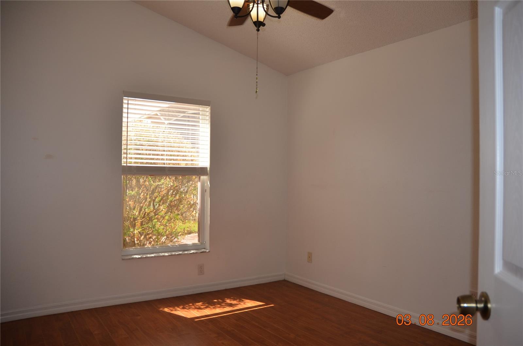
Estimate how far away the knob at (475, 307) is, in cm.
94.3
